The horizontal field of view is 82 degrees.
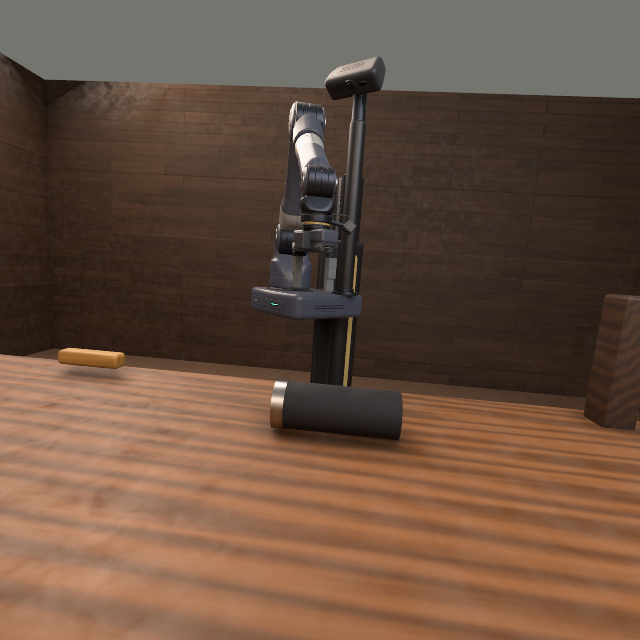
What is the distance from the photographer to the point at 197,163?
2928mm

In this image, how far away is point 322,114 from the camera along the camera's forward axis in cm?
99.4

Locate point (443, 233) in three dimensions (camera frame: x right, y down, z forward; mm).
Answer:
(949, -665, 2835)

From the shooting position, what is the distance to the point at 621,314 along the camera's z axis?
0.638 metres

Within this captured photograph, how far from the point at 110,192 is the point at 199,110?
3.237ft

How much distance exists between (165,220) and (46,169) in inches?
42.31

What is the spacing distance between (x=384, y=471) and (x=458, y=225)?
2.704 m

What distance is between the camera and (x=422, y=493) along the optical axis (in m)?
0.426

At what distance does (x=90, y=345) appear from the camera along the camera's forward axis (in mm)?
3224

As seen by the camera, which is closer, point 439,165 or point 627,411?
point 627,411

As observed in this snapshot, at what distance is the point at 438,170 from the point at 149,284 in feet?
8.167

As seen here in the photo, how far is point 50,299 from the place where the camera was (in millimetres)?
3181

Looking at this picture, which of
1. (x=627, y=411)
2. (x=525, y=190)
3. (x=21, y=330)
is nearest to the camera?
(x=627, y=411)

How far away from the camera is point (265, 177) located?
2.896 m

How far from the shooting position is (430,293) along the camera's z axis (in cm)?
290.5

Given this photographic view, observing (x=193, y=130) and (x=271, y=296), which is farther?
(x=193, y=130)

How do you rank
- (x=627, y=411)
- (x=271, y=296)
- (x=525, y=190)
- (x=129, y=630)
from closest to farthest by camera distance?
(x=129, y=630) < (x=627, y=411) < (x=271, y=296) < (x=525, y=190)

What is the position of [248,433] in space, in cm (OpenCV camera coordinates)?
(-10.5, 16.7, 54.4)

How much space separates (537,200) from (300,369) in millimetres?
2233

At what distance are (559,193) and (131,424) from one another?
10.436 feet

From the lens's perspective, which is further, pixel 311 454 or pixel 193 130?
pixel 193 130

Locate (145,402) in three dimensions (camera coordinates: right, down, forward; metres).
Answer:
(-0.299, 0.141, 0.632)

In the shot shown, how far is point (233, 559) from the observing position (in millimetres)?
313
